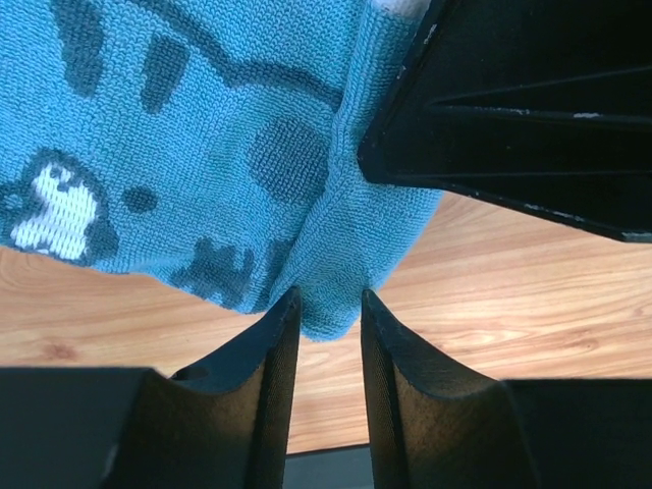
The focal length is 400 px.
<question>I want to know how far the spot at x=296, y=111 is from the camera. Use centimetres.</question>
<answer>roughly 11.7 cm</answer>
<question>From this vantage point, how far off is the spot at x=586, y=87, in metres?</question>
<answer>roughly 0.069 m</answer>
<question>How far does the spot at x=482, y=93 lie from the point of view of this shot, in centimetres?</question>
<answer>roughly 8.1 cm</answer>
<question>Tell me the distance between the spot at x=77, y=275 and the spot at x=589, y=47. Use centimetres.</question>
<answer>roughly 18.9 cm</answer>
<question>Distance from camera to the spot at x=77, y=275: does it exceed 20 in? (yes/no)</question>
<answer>no</answer>
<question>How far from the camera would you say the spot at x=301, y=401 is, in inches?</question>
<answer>roughly 8.5 in</answer>
